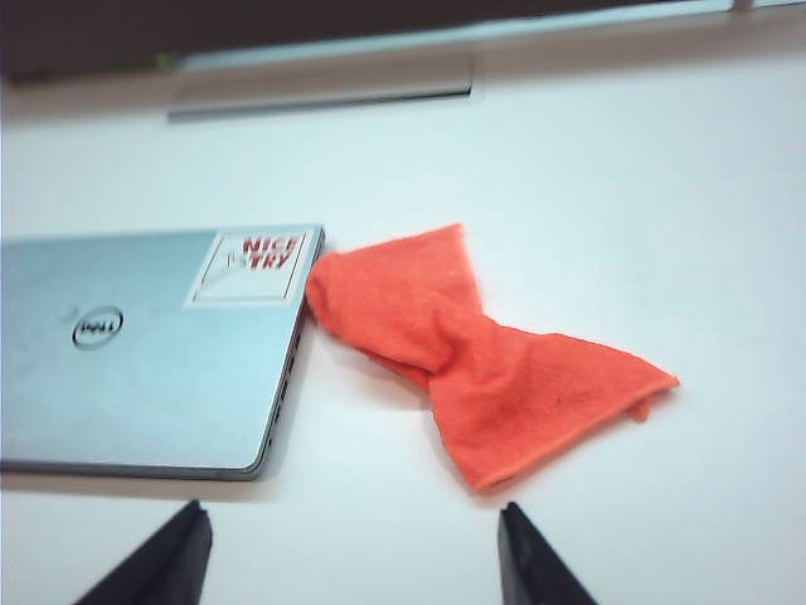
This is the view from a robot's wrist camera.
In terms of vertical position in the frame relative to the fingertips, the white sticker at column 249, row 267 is further up.
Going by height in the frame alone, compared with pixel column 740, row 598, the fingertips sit higher.
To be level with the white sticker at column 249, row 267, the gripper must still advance 35.3 cm.
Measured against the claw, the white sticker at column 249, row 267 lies left.
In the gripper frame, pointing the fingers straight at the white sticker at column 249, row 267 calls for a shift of 13.1 cm to the left and 14.3 cm down.
